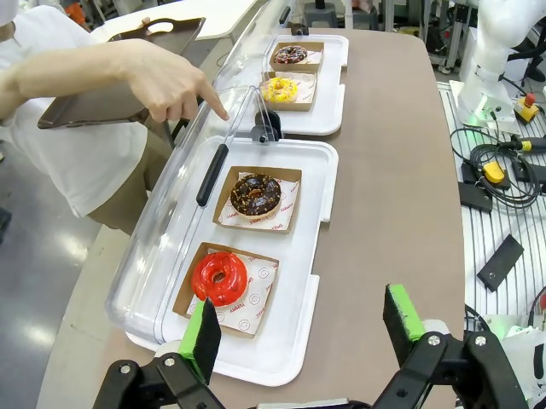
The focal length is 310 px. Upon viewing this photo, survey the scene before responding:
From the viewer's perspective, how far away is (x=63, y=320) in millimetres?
1376

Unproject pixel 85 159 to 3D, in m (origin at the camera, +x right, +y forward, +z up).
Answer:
(-0.418, 0.598, 0.110)

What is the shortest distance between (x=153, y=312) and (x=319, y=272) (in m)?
0.28

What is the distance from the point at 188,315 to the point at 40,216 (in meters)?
2.14

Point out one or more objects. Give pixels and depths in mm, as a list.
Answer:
- red donut (219, 278): 481 mm
- chocolate donut (254, 194): 556 mm
- table (392, 170): 581 mm

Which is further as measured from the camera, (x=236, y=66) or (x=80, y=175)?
(x=80, y=175)

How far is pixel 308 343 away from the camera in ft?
1.42

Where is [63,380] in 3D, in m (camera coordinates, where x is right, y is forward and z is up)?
(-1.101, 1.176, -0.904)

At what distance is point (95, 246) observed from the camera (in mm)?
1631

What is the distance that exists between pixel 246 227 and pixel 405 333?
1.492ft

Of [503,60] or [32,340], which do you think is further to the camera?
[32,340]

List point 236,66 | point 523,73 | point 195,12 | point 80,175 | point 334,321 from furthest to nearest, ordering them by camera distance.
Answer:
point 523,73
point 195,12
point 80,175
point 236,66
point 334,321

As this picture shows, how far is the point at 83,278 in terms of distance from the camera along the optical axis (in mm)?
1520

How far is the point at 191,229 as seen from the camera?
0.34 metres

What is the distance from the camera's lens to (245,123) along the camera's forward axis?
68.3cm

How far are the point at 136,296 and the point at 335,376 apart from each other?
29.9 cm

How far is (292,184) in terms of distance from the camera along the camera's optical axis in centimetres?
58.9

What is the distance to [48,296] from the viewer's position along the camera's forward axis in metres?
1.49
